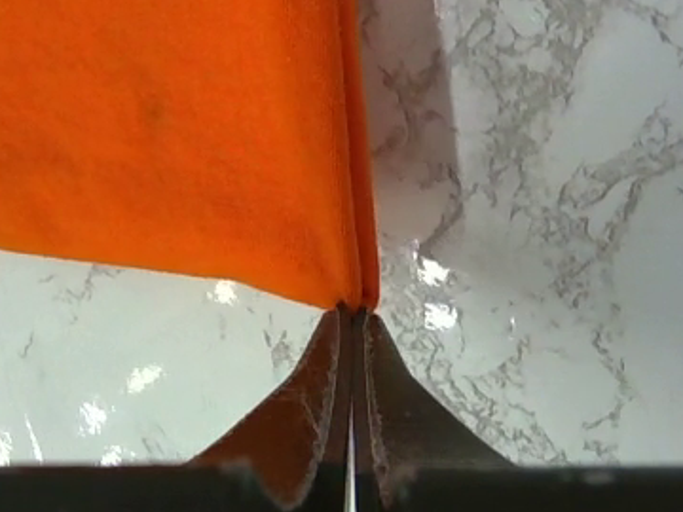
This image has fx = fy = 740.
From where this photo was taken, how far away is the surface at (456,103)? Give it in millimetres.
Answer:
151 mm
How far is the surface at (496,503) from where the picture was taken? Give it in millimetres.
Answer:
33 mm
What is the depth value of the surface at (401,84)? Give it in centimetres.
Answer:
15 cm
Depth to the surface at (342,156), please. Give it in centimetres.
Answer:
14 cm
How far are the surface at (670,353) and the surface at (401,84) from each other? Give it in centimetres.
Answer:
8 cm
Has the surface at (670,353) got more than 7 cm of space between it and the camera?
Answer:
Yep
